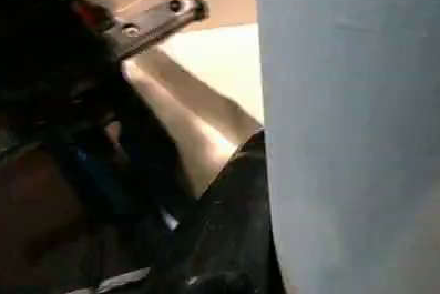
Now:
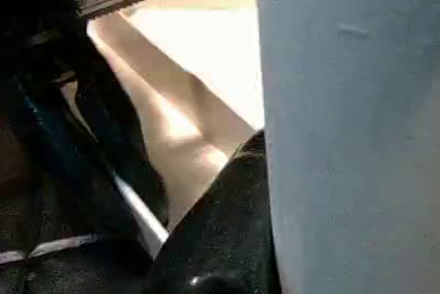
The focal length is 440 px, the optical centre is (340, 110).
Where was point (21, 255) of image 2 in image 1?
[88, 293]
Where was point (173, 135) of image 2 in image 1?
[217, 159]
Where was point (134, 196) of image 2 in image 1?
hidden
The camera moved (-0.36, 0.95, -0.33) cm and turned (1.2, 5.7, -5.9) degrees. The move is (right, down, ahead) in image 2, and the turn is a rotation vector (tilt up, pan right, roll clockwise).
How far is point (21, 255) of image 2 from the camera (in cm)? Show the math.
Same point in image 1: (88, 293)
Lens distortion: small
With the camera's turn undone = (88, 293) rotated by (-1.2, -5.7, 5.9) degrees = (4, 285)
Parallax in y = 285 - 255 = 30 px
Pixels from centre = 285 - 110 = 175 px
Depth = (focal length * move down - pixels from centre * move ahead) / parallax = (440 * 0.95 - 175 * (-0.33)) / 30 = (418 - (-57.75)) / 30 = 475.75 / 30 = 15.9 cm
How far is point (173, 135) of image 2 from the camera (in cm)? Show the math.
Same point in image 1: (217, 159)
Lens distortion: small
With the camera's turn undone = (217, 159) rotated by (-1.2, -5.7, 5.9) degrees = (163, 154)
Parallax in y = 154 - 135 = 19 px
Pixels from centre = 154 - 110 = 44 px
Depth = (focal length * move down - pixels from centre * move ahead) / parallax = (440 * 0.95 - 44 * (-0.33)) / 19 = (418 - (-14.52)) / 19 = 432.52 / 19 = 22.8 cm
